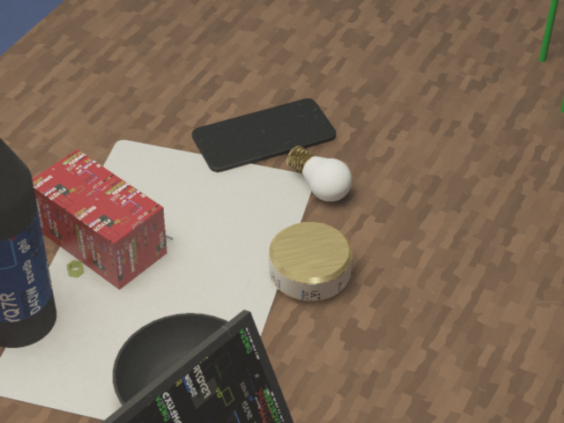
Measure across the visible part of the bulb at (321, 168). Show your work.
Physical span ~ 3.6 cm
Edge pixels: (308, 182), (332, 159)
Span in pixels = sqrt((332 - 308)**2 + (182 - 159)**2) = 33 px
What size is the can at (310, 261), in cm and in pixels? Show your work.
Physical span ~ 8.3 cm
Edge pixels: (269, 261), (352, 261)
Span in pixels = 352 - 269 = 83 px
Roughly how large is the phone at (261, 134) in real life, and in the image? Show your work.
Physical span ~ 15.6 cm
Edge pixels: (200, 152), (326, 117)
Span in pixels = sqrt((326 - 200)**2 + (152 - 117)**2) = 131 px
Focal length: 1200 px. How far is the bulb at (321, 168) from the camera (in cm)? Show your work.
Depth = focal length * physical span / span in pixels = 1200 * 3.6 / 33 = 130.9 cm
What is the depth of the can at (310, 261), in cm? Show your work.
Depth = focal length * physical span / span in pixels = 1200 * 8.3 / 83 = 120.0 cm
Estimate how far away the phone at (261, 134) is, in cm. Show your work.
Depth = focal length * physical span / span in pixels = 1200 * 15.6 / 131 = 142.9 cm
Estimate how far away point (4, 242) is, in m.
1.066
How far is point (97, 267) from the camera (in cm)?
122.7
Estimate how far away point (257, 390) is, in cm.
96.0
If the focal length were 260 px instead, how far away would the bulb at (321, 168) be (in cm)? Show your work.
Depth = focal length * physical span / span in pixels = 260 * 3.6 / 33 = 28.4 cm
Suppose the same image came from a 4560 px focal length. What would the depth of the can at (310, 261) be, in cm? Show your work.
Depth = focal length * physical span / span in pixels = 4560 * 8.3 / 83 = 456.0 cm
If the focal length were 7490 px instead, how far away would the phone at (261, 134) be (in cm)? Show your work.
Depth = focal length * physical span / span in pixels = 7490 * 15.6 / 131 = 891.9 cm
